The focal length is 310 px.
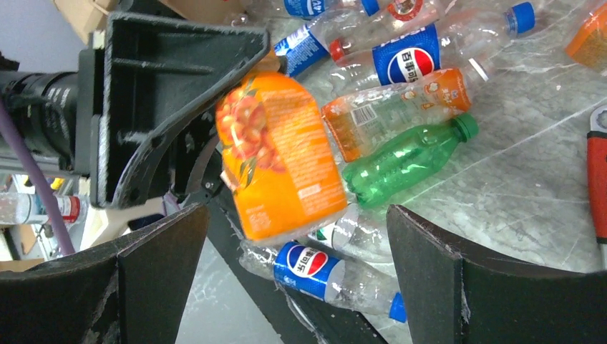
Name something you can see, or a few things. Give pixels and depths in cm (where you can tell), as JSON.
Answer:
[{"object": "green bottle", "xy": [404, 154], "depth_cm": 34.8}, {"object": "orange juice bottle", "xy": [275, 154], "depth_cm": 15.8}, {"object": "red-handled wrench", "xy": [596, 172]}, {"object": "Pepsi bottle", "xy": [321, 269], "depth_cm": 37.7}]

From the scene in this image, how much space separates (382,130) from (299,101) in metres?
0.24

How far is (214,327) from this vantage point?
0.51 metres

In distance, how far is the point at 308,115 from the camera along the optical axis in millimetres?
170

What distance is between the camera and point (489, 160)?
0.35 m

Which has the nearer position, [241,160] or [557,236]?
[241,160]

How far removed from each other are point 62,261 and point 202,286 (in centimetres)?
50.3

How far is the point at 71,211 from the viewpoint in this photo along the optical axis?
68.3 cm

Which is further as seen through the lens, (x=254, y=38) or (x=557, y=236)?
(x=557, y=236)

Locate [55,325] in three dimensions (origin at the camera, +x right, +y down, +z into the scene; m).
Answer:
(-0.050, 0.031, 0.061)

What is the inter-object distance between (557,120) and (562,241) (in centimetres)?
12.7

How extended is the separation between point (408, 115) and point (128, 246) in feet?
1.13

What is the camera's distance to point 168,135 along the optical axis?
0.17 metres

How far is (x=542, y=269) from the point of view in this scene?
0.229ft

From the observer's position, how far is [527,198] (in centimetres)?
33.1

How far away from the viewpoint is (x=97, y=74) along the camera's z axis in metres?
0.17

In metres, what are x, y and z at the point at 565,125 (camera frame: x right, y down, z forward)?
(0.271, -0.048, 0.324)

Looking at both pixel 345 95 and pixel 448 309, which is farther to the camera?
pixel 345 95
